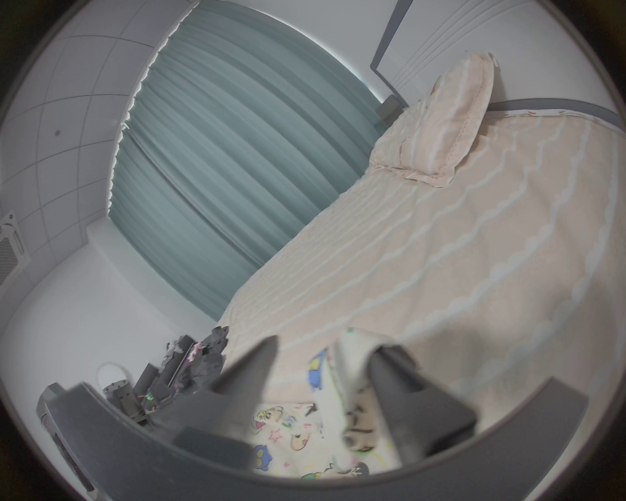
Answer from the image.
Is the spot at (x=173, y=181) more in the foreground than the spot at (x=161, y=301)? Yes or no? Answer: yes
Identify whichever of the spot at (x=340, y=268) and the spot at (x=271, y=304) lies farther from the camera. Answer: the spot at (x=271, y=304)
Which would the camera see as farther away: the spot at (x=187, y=317) or the spot at (x=313, y=257)? Answer: the spot at (x=187, y=317)
